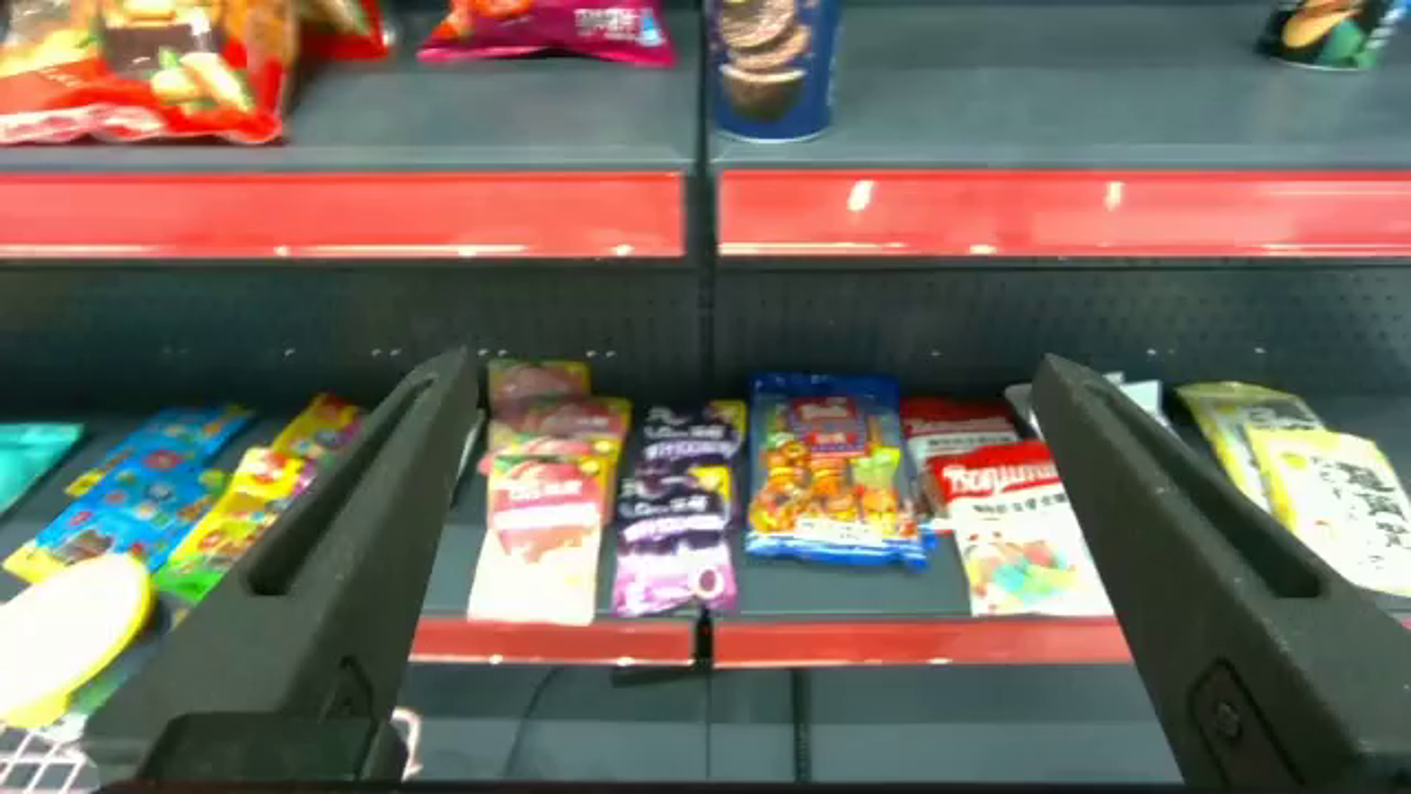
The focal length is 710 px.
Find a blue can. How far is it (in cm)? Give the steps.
Position in the image: (772, 67)
Opposite edges: (717, 70), (830, 70)
Size in pixels = 830 - 717 = 113 px
Physical size ≈ 5.4 cm
Distance = focal length × physical size / size in pixels = 710 × 5.4 / 113 = 33.9 cm
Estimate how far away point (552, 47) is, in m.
0.459
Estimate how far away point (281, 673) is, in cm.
7.1
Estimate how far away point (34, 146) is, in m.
0.364
